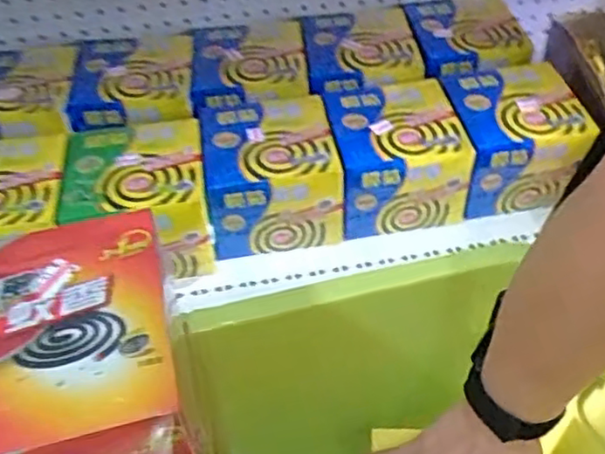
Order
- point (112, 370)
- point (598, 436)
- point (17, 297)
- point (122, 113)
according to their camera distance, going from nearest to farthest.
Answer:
point (112, 370) → point (17, 297) → point (598, 436) → point (122, 113)

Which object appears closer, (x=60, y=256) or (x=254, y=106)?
(x=60, y=256)

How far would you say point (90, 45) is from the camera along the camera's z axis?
31.69 inches

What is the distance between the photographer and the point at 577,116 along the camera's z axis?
0.679 m

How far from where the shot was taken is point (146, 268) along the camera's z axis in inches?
13.43

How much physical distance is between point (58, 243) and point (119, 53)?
0.494m

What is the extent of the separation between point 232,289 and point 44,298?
0.352 meters

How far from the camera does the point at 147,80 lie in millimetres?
751

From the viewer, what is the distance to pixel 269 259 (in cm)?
69.8

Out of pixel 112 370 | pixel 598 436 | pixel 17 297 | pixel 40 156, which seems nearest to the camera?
pixel 112 370

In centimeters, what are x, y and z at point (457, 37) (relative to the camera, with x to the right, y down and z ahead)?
(19.1, -23.5, 80.1)

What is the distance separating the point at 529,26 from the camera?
91.2 centimetres

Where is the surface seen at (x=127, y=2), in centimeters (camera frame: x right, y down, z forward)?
(-21.0, -27.0, 79.4)

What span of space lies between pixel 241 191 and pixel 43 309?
1.076ft

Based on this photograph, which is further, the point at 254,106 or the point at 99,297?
the point at 254,106

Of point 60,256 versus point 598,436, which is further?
point 598,436

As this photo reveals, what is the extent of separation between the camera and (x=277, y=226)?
0.675 metres

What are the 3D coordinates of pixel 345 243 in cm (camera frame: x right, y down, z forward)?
(4.7, 1.8, 71.0)

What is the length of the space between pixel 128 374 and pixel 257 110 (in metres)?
0.450

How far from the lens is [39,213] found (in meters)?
0.606

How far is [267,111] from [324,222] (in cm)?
13.6

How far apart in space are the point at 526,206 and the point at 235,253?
32.7 centimetres

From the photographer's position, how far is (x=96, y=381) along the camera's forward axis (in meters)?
0.295
